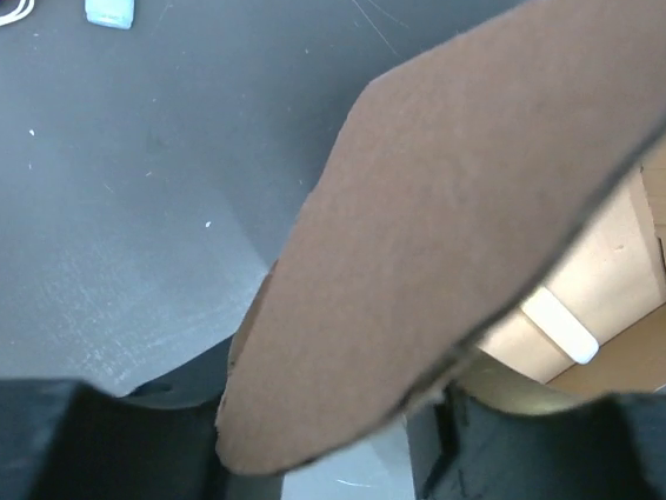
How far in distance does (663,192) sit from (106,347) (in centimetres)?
40.6

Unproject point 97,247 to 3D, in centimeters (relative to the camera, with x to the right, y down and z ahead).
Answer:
(-13.9, -0.1, 27.3)

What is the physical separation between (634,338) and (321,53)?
1.067 ft

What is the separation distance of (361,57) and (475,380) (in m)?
0.259

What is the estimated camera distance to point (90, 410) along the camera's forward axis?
3.8 centimetres

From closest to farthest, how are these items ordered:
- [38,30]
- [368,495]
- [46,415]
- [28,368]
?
[46,415] < [38,30] < [28,368] < [368,495]

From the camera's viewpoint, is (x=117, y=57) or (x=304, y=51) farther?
(x=304, y=51)

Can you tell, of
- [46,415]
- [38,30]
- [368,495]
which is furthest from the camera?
[368,495]

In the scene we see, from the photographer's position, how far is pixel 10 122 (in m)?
0.253

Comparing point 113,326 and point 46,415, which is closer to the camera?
point 46,415

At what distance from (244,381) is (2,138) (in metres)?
0.254

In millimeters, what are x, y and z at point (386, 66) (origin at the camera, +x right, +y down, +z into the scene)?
(35, -120, 297)

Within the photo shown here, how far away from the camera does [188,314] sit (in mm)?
292

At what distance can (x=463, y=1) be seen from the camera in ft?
0.992

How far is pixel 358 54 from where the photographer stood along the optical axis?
29.2 cm

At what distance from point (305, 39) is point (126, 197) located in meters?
0.145

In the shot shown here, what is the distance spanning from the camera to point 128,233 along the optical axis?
0.276m

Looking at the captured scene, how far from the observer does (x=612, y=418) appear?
0.033 m

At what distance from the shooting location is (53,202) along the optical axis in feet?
0.866

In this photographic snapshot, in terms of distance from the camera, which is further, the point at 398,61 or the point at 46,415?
the point at 398,61

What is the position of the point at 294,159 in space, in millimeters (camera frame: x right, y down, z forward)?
(-24, -58, 292)

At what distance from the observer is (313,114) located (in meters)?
0.291

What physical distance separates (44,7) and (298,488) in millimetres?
339
